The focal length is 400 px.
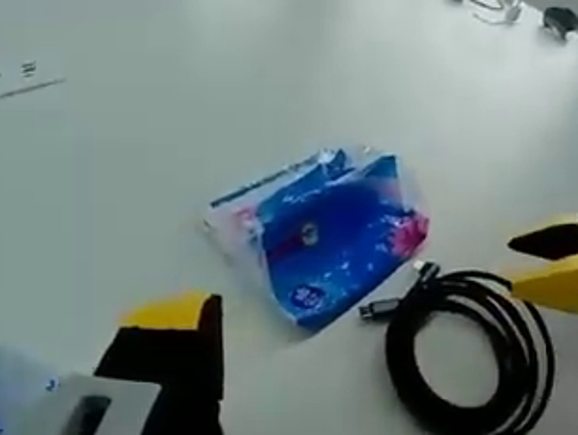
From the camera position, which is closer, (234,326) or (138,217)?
(234,326)

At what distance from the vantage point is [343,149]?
31.0cm

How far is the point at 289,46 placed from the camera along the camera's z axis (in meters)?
0.454

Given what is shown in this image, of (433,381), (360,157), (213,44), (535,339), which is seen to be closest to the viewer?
(433,381)

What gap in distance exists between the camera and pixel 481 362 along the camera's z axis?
21.8 cm

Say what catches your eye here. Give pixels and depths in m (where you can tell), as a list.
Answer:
- coiled black cable (471,356)
- white table (132,34): 0.400 m

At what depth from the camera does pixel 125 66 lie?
35.6 cm

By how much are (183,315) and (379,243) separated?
185 millimetres

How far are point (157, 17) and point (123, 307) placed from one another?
1.232ft

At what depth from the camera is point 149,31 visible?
0.413 meters

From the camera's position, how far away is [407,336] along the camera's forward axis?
0.696ft

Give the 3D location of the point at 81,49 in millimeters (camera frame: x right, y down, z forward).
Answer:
(-236, -155, 361)

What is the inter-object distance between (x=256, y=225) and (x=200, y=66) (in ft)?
0.792

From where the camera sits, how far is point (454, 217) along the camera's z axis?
305 millimetres

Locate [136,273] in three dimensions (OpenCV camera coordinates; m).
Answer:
(-0.093, 0.037, 0.226)

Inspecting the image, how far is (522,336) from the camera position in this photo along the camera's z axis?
22.0 centimetres

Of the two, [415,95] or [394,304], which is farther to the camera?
[415,95]

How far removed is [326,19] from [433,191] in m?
0.358
